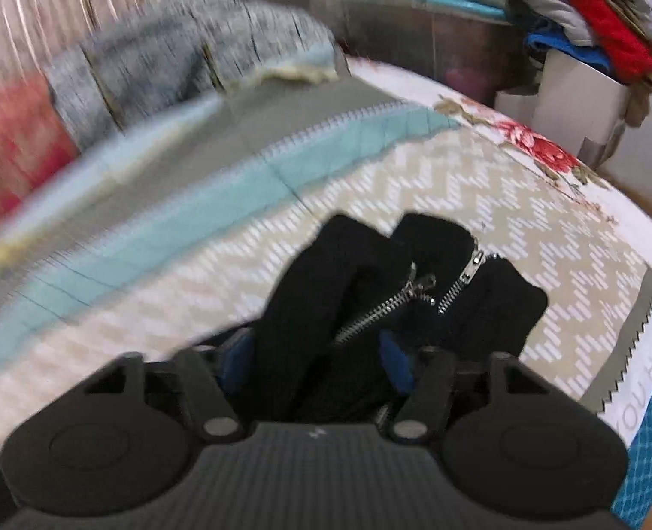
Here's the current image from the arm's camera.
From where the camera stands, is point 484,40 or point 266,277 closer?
point 266,277

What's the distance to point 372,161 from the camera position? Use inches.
14.6 in

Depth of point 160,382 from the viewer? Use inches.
3.0 in

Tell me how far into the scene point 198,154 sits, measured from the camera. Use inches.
15.0 in

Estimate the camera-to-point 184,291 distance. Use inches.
10.5 in

